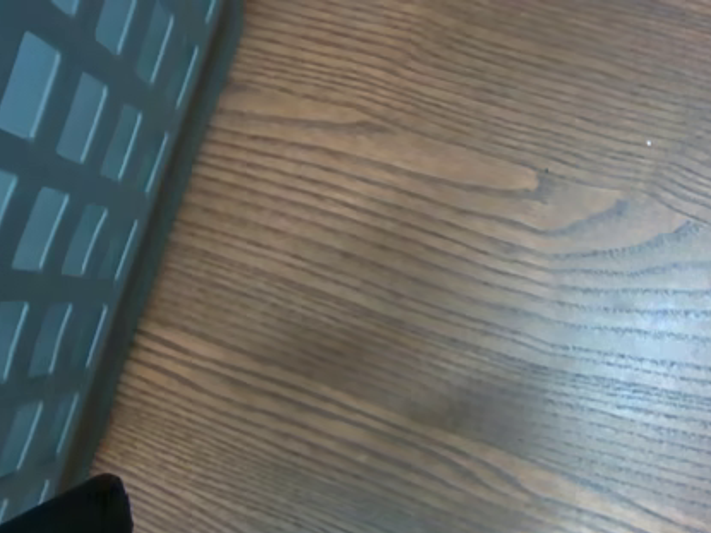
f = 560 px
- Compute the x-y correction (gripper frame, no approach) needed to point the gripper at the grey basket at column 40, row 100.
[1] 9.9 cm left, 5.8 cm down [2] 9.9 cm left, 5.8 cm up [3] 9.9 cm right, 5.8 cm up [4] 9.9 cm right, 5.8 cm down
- 2
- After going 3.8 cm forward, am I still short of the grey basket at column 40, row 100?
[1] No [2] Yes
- 2
